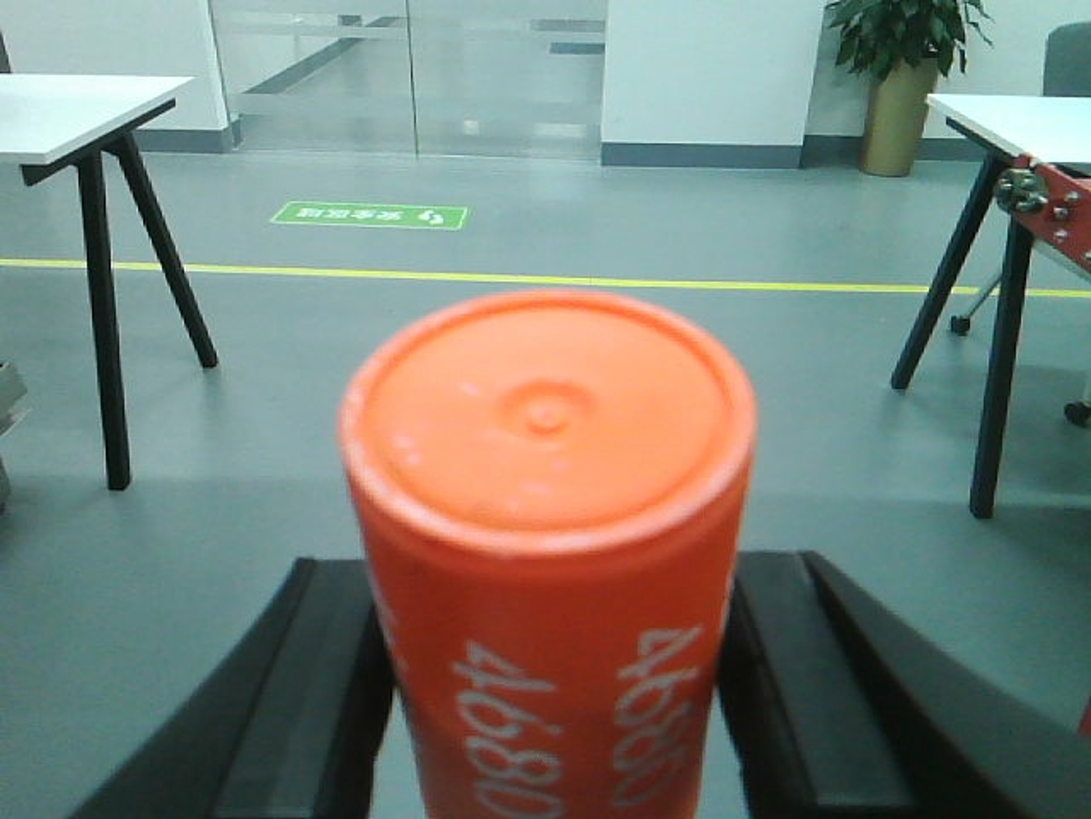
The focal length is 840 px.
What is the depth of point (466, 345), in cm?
9.6
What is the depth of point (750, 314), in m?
2.63
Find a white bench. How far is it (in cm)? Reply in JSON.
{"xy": [87, 104], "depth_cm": 179.9}
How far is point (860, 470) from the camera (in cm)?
192.0
